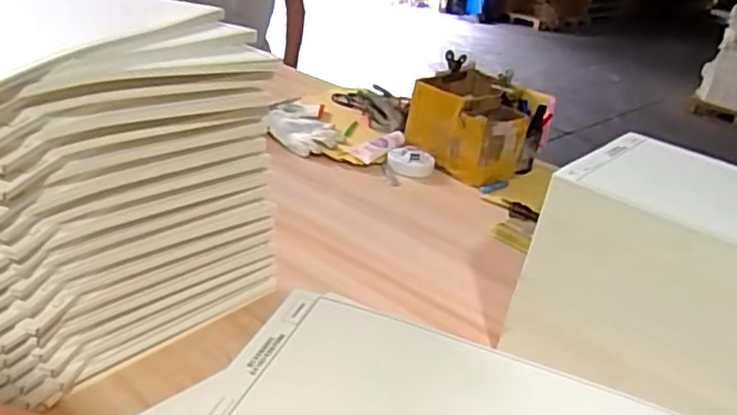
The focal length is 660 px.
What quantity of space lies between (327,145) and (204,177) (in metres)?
0.659

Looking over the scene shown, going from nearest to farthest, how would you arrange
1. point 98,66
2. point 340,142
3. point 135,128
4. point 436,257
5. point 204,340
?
point 98,66 → point 135,128 → point 204,340 → point 436,257 → point 340,142

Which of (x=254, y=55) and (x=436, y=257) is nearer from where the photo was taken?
(x=254, y=55)

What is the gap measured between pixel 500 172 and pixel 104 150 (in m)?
0.933

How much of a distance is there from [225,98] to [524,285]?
39.9cm

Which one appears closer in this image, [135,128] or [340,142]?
[135,128]

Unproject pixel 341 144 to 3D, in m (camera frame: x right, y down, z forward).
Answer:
(-0.057, -0.127, 1.352)

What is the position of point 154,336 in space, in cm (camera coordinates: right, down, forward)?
(-23.6, 14.2, 70.5)

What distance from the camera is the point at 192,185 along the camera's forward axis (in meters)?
0.684

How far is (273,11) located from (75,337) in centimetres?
216.7

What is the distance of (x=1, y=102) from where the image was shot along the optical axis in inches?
18.18

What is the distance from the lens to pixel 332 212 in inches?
45.25

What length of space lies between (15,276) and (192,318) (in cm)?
24.3

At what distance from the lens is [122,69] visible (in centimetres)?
54.7

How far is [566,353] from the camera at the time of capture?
0.755 metres

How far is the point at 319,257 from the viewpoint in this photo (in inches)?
39.35

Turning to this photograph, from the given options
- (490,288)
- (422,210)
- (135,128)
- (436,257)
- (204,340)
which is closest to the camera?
(135,128)

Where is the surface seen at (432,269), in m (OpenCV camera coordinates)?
(0.095, 0.095, 1.001)

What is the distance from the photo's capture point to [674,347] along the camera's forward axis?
683 mm

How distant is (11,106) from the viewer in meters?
0.473

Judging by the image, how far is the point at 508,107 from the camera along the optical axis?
1381 mm

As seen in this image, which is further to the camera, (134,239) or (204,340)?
(204,340)

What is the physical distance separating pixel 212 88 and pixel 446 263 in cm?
50.0
